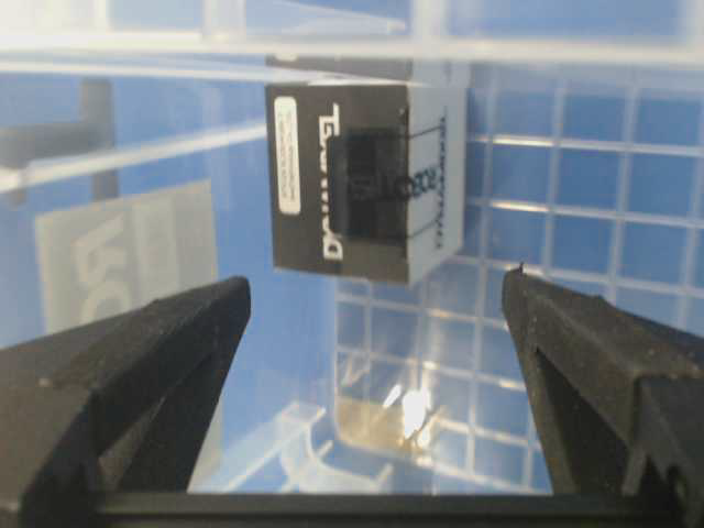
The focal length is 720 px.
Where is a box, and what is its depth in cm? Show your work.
Pixel: (367, 151)
Edge pixels: (365, 77), (373, 279)
Span in the image = sqrt((373 - 365)**2 + (279 - 77)**2) = 202 px
Physical span ~ 5.9 cm
Depth = focal length * physical span / span in the image = 720 * 5.9 / 202 = 21.0 cm
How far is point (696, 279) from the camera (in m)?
0.220
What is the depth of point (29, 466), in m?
0.069
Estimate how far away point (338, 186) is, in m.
0.212
